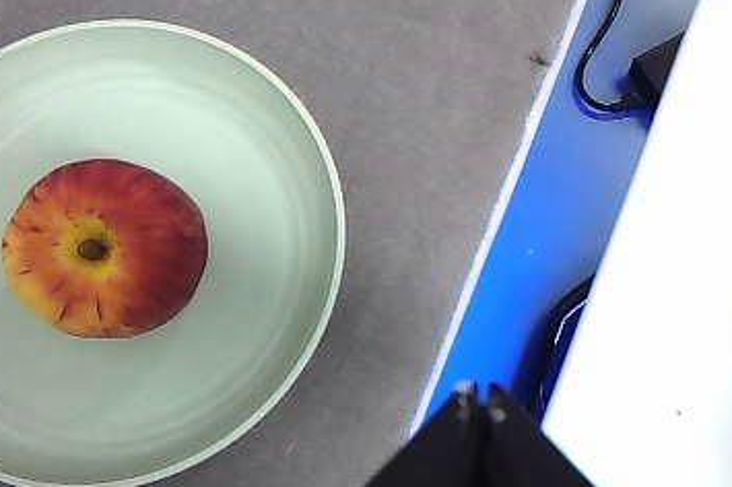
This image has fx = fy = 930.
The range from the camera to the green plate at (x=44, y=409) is 39.0 centimetres.
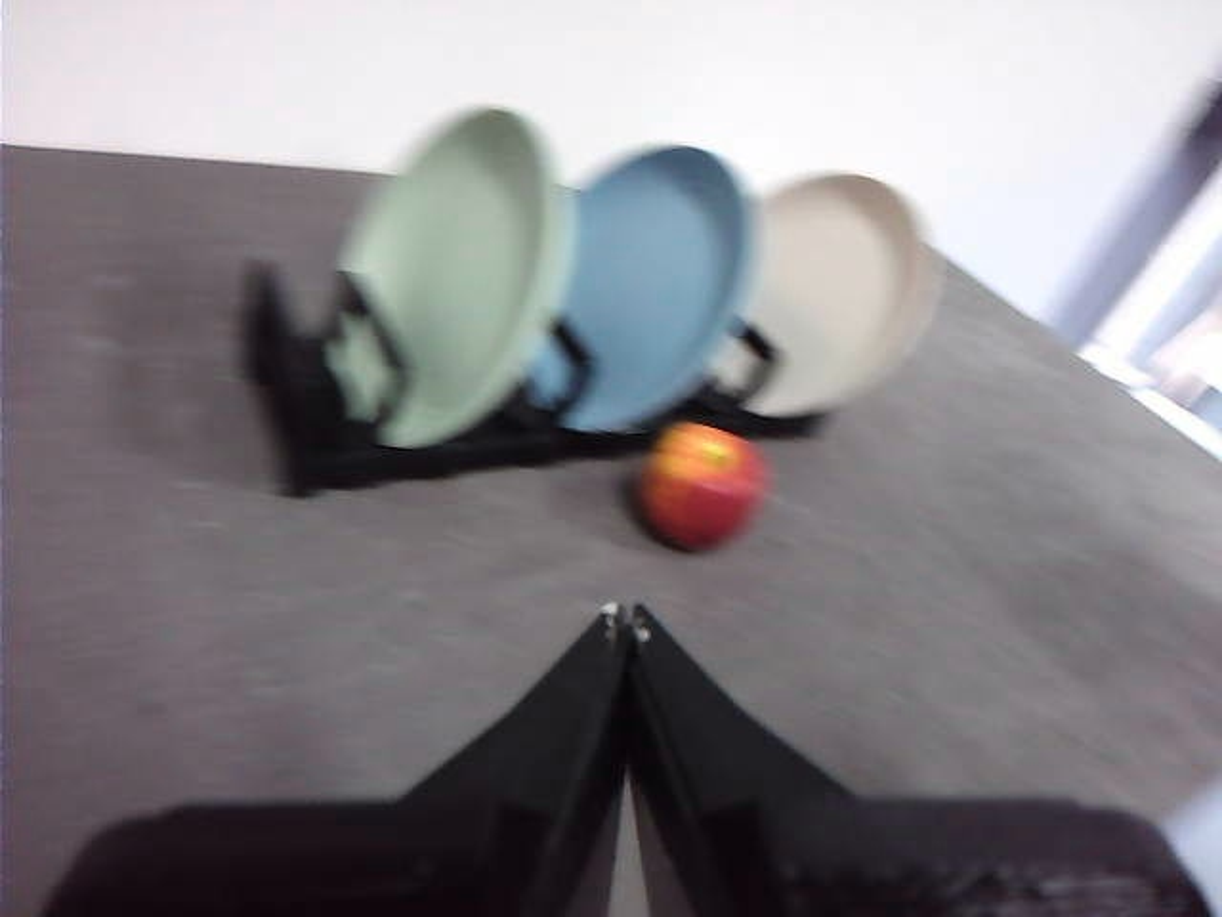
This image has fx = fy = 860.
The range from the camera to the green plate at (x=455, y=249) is 53.5 centimetres.
